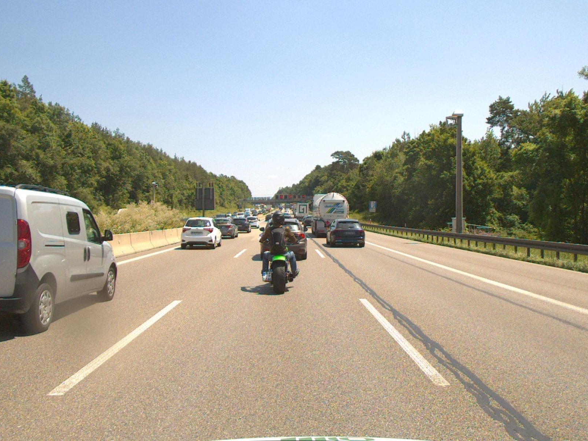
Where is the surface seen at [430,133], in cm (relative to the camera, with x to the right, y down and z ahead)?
(1760, -1069, 7664)

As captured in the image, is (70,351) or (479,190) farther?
(479,190)

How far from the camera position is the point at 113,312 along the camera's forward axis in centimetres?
966

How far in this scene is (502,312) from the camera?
989cm

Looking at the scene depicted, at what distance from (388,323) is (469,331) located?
1.15 m

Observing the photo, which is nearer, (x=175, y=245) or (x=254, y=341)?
(x=254, y=341)

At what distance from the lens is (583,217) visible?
41068 millimetres

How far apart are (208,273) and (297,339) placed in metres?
9.14

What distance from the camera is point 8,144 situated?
69294mm

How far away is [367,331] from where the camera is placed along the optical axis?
8.16 metres

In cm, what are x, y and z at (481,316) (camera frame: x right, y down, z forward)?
(299, 145, 944)

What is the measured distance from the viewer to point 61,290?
8503 millimetres

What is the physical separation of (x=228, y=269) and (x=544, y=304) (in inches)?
373

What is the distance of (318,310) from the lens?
9.90m

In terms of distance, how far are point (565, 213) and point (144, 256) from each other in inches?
1235

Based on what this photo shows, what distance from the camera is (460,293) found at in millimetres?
12243

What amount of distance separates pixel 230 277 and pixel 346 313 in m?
6.27

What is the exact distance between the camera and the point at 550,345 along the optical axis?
23.7 ft

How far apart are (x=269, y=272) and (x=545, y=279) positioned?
783cm

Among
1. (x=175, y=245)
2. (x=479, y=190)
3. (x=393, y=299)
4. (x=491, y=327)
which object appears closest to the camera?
(x=491, y=327)

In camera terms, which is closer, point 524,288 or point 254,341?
point 254,341

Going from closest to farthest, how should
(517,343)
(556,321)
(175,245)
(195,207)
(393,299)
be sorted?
(517,343)
(556,321)
(393,299)
(175,245)
(195,207)

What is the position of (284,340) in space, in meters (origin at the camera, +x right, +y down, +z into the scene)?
(-0.12, 1.43, 7.44)
